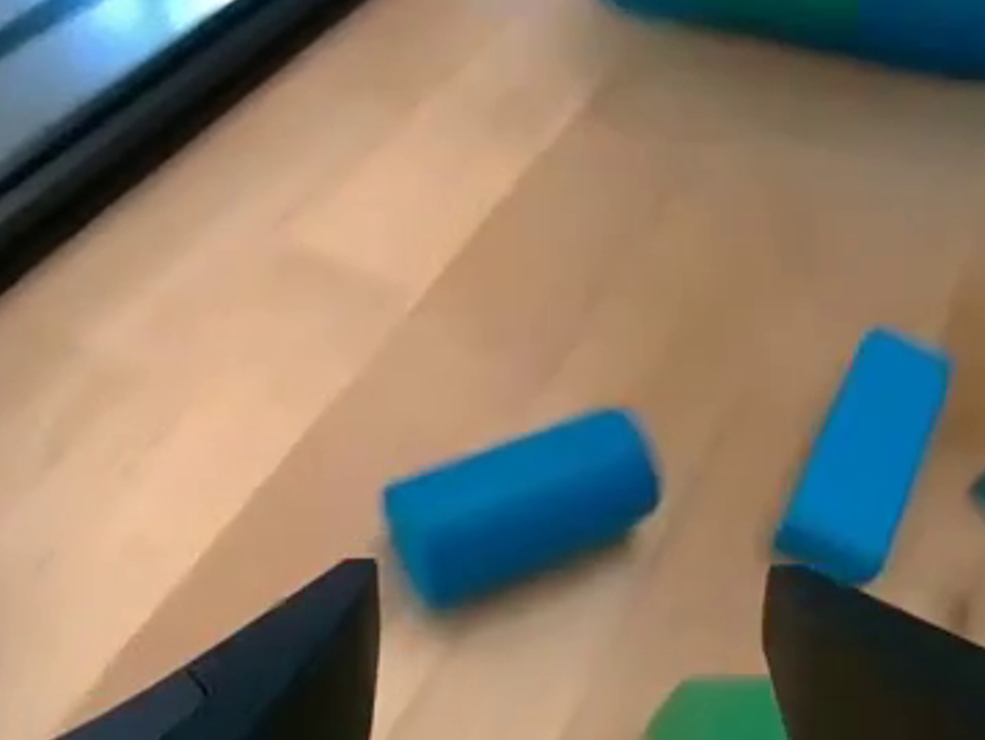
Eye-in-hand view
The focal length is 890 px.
If this image were projected onto a thin translucent screen, which side of the blue cylinder at (x=524, y=504) would the blue bar seem to be on, left or right, to someone standing behind the screen?
left
If the blue bar were slid straight up to the top edge of the photo, would it still be in the right half?
yes
